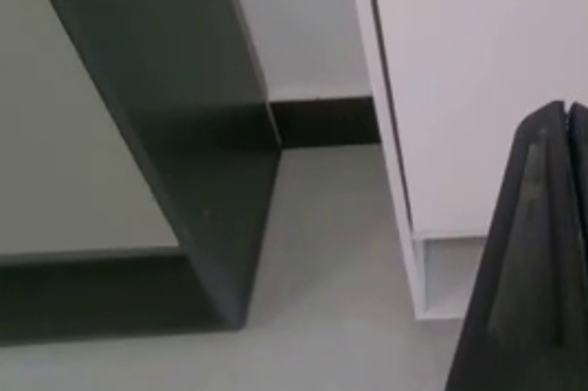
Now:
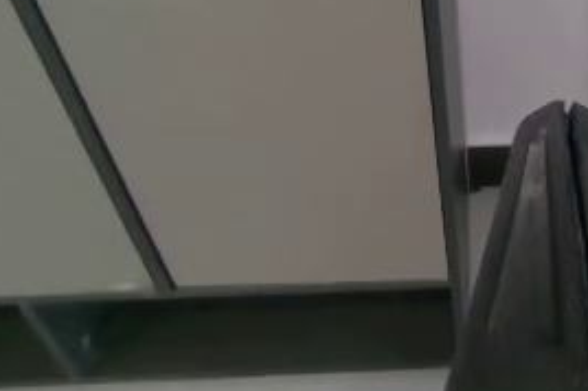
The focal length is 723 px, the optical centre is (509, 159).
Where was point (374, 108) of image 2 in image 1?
[25, 73]
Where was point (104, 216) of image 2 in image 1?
out of view
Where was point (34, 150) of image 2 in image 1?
out of view
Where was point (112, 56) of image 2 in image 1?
out of view
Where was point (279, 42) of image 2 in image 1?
out of view
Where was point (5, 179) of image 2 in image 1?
out of view
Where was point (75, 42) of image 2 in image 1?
out of view
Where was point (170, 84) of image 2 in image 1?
out of view
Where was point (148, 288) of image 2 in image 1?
out of view
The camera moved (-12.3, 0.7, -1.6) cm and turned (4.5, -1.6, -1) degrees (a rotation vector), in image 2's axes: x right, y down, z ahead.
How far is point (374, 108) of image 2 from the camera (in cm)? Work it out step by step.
Same point in image 1: (25, 73)
Lens distortion: small
Without the rotation = (25, 73) rotated by (-4.5, 1.6, 1) degrees = (58, 123)
Parallax in x = 58 - 374 = -316 px
Pixels from centre = 58 - 509 = -451 px
Depth = (focal length * move right - pixels from centre * move ahead) / parallax = (723 * (-12.3) - (-451) * (-1.6)) / (-316) = (-8892.9 - 721.6) / (-316) = -9614.5 / (-316) = 30.4 cm
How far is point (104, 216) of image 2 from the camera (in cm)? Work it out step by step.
Same point in image 1: out of view, so can't triangulate
Depth by eye: about 33.6 cm
